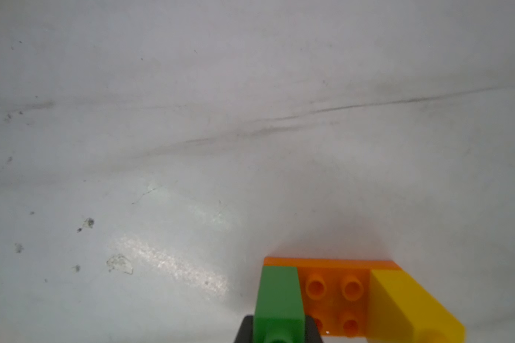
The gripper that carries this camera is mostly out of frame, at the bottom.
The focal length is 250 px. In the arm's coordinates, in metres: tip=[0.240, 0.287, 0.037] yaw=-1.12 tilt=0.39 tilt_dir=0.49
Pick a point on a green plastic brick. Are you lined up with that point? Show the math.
Green plastic brick: at (278, 319)
Spot straight below the gripper: (278, 335)
Offset right in the picture ≈ 0.001 m
Offset up in the picture ≈ 0.018 m
Picture right, in the arm's axes = (cos(yaw), sin(yaw)) = (cos(-1.12), sin(-1.12)) = (0.436, -0.900)
Picture up, in the arm's axes = (-sin(yaw), cos(yaw)) = (0.900, 0.436)
Move = offset right × picture right + offset up × picture up = 0.001 × (0.436, -0.900) + 0.018 × (0.900, 0.436) = (0.017, 0.007) m
Target = tip + move = (0.240, 0.287) + (0.017, 0.007) = (0.257, 0.294) m
Distance to move = √(0.017² + 0.007²) = 0.018 m
Lined up (within 0.02 m)? 0.018 < 0.02, so yes
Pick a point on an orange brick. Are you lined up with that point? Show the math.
Orange brick: at (333, 280)
Spot straight below the gripper: (278, 335)
Offset right in the picture ≈ 0.023 m
Offset up in the picture ≈ 0.016 m
Picture right, in the arm's axes = (cos(yaw), sin(yaw)) = (cos(-1.12), sin(-1.12)) = (0.436, -0.900)
Picture up, in the arm's axes = (-sin(yaw), cos(yaw)) = (0.900, 0.436)
Move = offset right × picture right + offset up × picture up = 0.023 × (0.436, -0.900) + 0.016 × (0.900, 0.436) = (0.024, -0.014) m
Target = tip + move = (0.240, 0.287) + (0.024, -0.014) = (0.264, 0.273) m
Distance to move = √(0.024² + (-0.014)²) = 0.028 m
Lined up (within 0.02 m)? 0.028 ≥ 0.02, so no
